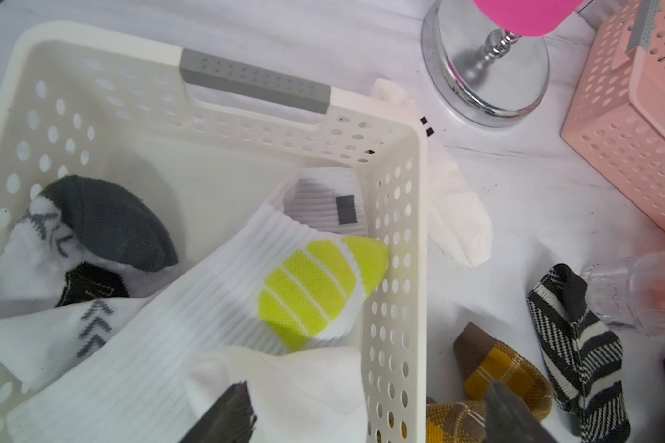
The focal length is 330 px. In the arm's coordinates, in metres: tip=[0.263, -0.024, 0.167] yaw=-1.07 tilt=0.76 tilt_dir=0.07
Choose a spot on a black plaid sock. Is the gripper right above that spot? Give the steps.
Black plaid sock: pixel (583, 352)
Where the gripper would land: (297, 346)
Offset right in the image: about 0.252 m
Offset up in the image: about -0.024 m
Image right, in the arm's axes = (cos(yaw), sin(yaw)) = (cos(-1.07), sin(-1.07)) = (0.480, -0.877)
Image up, in the arm's axes = (-sin(yaw), cos(yaw)) = (0.877, 0.480)
Move = offset right * image right + offset up * image up = 0.252 * (0.480, -0.877) + (-0.024) * (0.877, 0.480) = (0.100, -0.233) m
Target = tip + move = (0.263, -0.024) + (0.100, -0.233) = (0.363, -0.257) m
Distance to move = sqrt(0.100^2 + (-0.233)^2) = 0.254 m
Lined up (within 0.02 m)? 0.254 >= 0.02, so no
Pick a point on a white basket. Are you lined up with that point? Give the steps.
White basket: pixel (95, 110)
Where the gripper would land: (297, 346)
Offset right in the image: about -0.116 m
Offset up in the image: about 0.124 m
Image right, in the arm's axes = (cos(yaw), sin(yaw)) = (cos(-1.07), sin(-1.07)) = (0.480, -0.877)
Image up, in the arm's axes = (-sin(yaw), cos(yaw)) = (0.877, 0.480)
Move = offset right * image right + offset up * image up = -0.116 * (0.480, -0.877) + 0.124 * (0.877, 0.480) = (0.053, 0.161) m
Target = tip + move = (0.263, -0.024) + (0.053, 0.161) = (0.316, 0.137) m
Distance to move = sqrt(0.053^2 + 0.161^2) = 0.169 m
Lined up (within 0.02 m)? 0.169 >= 0.02, so no
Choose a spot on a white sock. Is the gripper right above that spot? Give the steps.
White sock: pixel (457, 217)
Where the gripper would land: (297, 346)
Offset right in the image: about 0.144 m
Offset up in the image: about 0.083 m
Image right, in the arm's axes = (cos(yaw), sin(yaw)) = (cos(-1.07), sin(-1.07)) = (0.480, -0.877)
Image up, in the arm's axes = (-sin(yaw), cos(yaw)) = (0.877, 0.480)
Move = offset right * image right + offset up * image up = 0.144 * (0.480, -0.877) + 0.083 * (0.877, 0.480) = (0.142, -0.086) m
Target = tip + move = (0.263, -0.024) + (0.142, -0.086) = (0.405, -0.110) m
Distance to move = sqrt(0.142^2 + (-0.086)^2) = 0.166 m
Lined up (within 0.02 m)? 0.166 >= 0.02, so no
